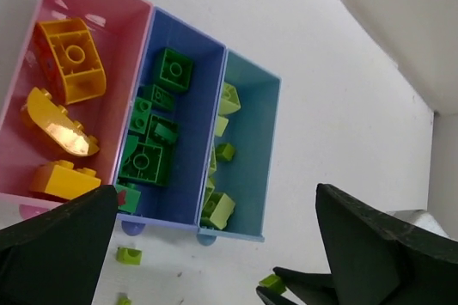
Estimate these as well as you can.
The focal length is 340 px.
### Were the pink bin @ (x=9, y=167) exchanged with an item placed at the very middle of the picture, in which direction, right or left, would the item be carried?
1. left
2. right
1.

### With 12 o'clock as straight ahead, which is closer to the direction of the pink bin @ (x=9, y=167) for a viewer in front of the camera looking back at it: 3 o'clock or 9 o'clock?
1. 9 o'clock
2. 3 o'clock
2.

